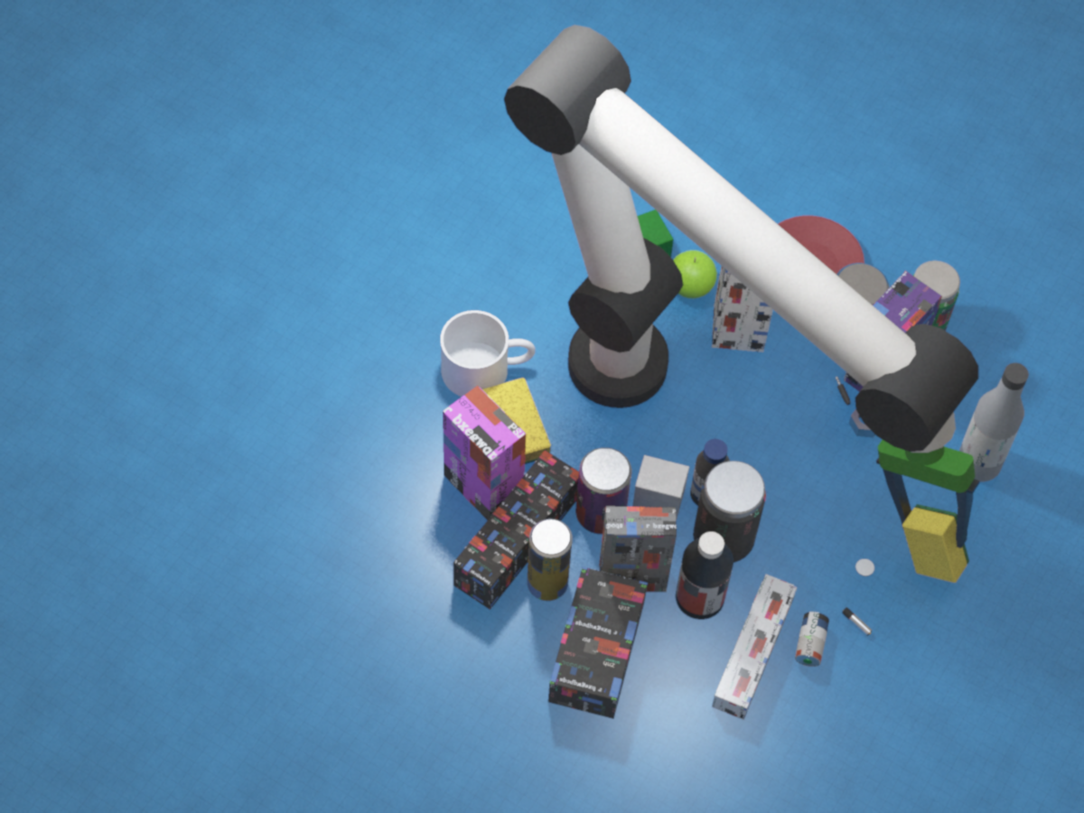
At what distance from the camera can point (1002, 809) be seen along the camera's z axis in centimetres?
270.6

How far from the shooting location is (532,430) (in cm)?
291.5

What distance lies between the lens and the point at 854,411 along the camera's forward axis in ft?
9.700

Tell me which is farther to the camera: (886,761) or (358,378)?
(358,378)

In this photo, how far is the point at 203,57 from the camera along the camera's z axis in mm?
3247

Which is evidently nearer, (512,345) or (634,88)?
(512,345)

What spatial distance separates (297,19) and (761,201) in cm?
74.5

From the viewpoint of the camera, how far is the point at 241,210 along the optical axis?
311.3cm

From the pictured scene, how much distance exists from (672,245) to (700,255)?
4.9cm

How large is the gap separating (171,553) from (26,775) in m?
0.337

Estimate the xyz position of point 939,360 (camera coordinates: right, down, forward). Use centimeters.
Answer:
(46.4, -5.3, 258.4)

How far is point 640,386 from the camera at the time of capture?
9.677ft

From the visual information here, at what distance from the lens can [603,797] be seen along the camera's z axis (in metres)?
2.699

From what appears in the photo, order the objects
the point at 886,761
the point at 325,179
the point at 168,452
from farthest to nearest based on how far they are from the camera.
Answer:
1. the point at 325,179
2. the point at 168,452
3. the point at 886,761

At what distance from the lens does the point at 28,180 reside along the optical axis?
10.265ft

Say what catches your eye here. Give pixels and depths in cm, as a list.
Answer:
- box (597, 642): 273.4 cm

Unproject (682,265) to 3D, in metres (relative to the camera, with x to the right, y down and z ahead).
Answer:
(0.191, -0.193, 3.020)

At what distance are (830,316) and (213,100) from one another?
1082 millimetres
